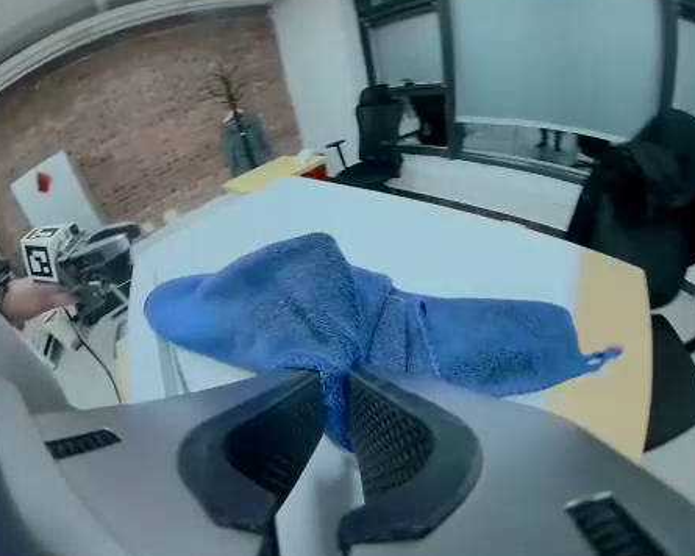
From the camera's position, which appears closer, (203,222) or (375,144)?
(203,222)

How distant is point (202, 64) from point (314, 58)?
1284mm

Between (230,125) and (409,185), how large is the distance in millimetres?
2123

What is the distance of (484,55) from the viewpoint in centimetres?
128.8

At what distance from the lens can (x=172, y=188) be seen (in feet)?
7.057

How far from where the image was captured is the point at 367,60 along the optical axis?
1.871 m

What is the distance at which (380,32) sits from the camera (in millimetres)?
1636

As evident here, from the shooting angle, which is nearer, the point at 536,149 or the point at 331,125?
the point at 536,149

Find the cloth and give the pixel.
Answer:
(356, 316)

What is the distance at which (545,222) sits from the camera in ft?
5.413

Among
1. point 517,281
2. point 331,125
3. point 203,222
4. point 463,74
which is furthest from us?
point 331,125

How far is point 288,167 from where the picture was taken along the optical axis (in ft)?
4.985

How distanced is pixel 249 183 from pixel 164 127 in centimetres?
161.5

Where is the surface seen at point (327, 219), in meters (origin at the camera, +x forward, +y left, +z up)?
(0.254, 0.022, 0.065)

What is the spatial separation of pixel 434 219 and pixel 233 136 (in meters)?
2.855

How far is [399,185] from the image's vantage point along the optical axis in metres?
2.436

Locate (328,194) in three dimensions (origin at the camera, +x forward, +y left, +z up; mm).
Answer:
(303, 25, 112)

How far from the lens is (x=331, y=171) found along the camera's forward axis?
9.726ft
